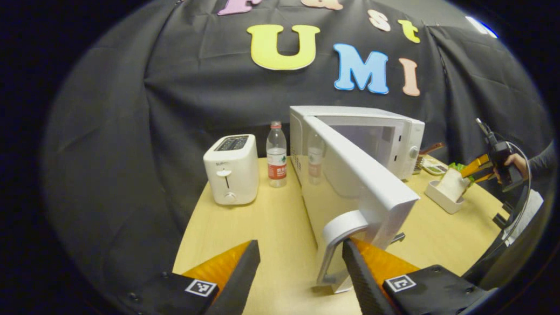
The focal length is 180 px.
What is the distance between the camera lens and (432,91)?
0.762 metres

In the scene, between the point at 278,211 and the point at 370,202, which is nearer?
the point at 370,202

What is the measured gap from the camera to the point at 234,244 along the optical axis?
13.15 inches

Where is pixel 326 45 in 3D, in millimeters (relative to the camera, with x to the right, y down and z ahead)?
(208, -650, 670)

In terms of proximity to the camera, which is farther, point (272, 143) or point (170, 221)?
point (170, 221)

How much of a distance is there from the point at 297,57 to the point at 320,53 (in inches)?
5.07

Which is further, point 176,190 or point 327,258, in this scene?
point 176,190

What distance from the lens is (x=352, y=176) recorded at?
15.3cm

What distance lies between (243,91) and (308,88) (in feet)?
0.963

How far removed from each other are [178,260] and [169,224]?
23.98 inches

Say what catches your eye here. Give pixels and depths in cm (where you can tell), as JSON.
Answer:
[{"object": "water bottle", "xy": [276, 153]}, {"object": "white microwave", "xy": [384, 137], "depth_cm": 55.4}, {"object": "sandwich tray", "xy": [446, 191]}, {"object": "white toaster", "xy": [231, 169], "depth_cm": 41.7}]

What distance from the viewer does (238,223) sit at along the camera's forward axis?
406 millimetres

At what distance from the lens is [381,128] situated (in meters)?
0.566

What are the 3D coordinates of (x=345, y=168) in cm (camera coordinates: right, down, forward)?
(6.8, 1.2, 17.1)

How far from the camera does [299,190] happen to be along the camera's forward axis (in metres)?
0.548

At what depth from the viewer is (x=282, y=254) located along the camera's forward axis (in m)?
0.311

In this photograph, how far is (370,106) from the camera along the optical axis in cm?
81.6

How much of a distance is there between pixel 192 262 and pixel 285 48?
0.933m
